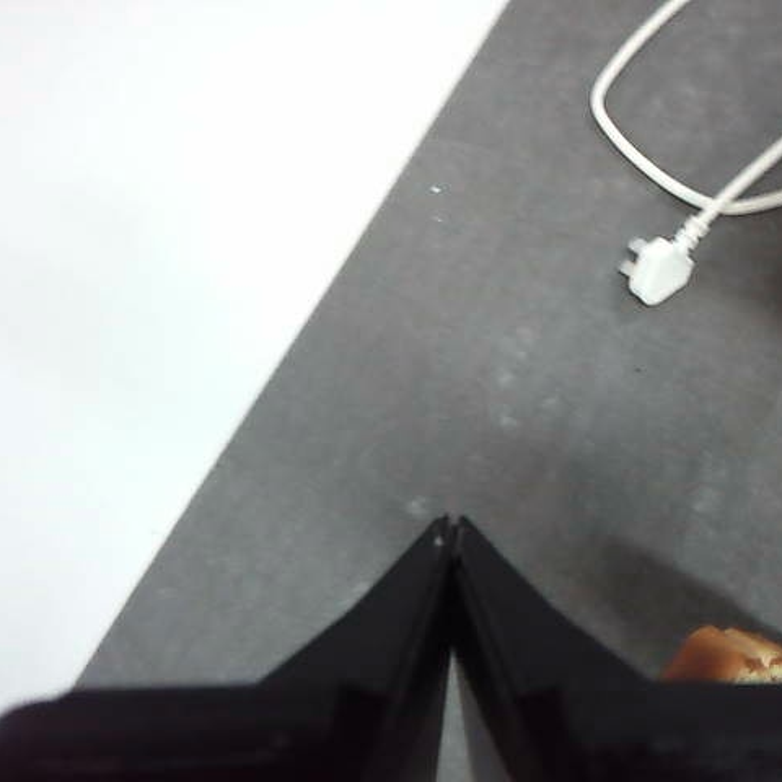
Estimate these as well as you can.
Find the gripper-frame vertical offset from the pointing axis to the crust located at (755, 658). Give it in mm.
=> It's 104 millimeters down.
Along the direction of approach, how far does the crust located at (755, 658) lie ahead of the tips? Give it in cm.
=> Estimated 10.2 centimeters.
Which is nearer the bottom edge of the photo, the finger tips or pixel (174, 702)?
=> Pixel (174, 702) is closer to the bottom edge than the finger tips.
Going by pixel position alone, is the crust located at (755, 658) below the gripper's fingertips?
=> Yes.
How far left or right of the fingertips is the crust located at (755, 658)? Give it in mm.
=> It comes to 103 millimeters to the right.
